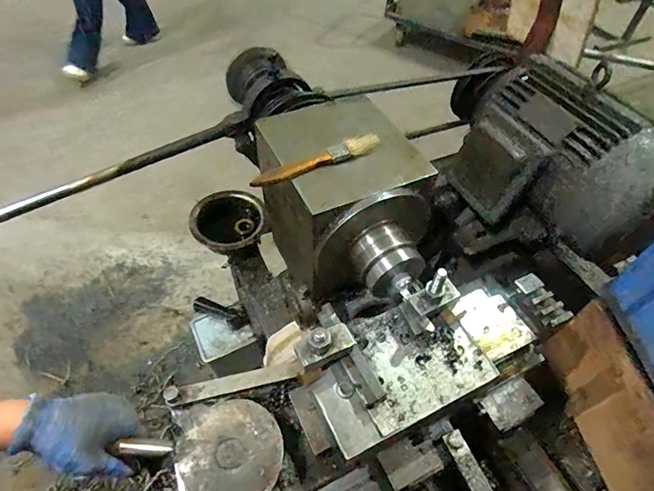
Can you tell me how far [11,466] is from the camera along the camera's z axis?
3.718 ft

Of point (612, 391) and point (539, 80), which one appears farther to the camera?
point (539, 80)

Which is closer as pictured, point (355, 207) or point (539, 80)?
point (355, 207)

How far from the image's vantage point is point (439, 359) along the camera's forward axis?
42.7 centimetres

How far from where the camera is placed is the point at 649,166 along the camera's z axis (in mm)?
505

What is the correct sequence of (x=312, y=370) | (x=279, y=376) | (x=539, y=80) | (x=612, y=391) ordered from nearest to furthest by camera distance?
(x=312, y=370), (x=279, y=376), (x=612, y=391), (x=539, y=80)

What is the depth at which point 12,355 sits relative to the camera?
57.30 inches

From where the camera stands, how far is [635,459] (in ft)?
1.587

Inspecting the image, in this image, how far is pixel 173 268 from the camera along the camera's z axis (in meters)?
1.649

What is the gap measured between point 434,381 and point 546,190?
13.45 inches

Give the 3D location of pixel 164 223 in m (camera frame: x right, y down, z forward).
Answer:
(-0.737, -0.099, 1.884)

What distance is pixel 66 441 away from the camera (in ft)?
1.251

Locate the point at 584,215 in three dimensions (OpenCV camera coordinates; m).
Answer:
(0.351, -0.041, 0.567)

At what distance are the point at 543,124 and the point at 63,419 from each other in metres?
0.674

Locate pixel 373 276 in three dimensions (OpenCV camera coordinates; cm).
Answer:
(5.0, 3.3, 44.4)

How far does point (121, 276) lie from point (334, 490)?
4.584 ft

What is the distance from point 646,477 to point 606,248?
0.892 ft

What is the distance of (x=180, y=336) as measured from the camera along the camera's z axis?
1.464 meters

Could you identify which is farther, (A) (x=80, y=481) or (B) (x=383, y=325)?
(A) (x=80, y=481)

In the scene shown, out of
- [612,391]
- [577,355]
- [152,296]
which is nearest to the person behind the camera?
[612,391]

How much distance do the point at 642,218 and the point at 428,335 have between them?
1.066 feet

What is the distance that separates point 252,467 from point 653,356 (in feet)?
1.403

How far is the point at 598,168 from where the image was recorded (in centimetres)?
54.0
